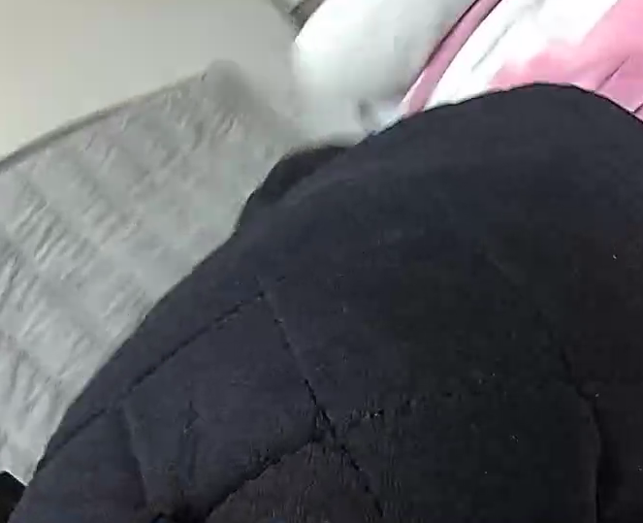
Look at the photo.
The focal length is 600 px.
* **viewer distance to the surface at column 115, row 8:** 165.2 centimetres
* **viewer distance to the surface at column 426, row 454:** 10.4 centimetres
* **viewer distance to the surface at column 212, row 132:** 159.5 centimetres
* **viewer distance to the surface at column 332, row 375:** 11.4 centimetres
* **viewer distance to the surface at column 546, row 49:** 42.3 centimetres
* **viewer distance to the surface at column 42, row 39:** 143.4 centimetres
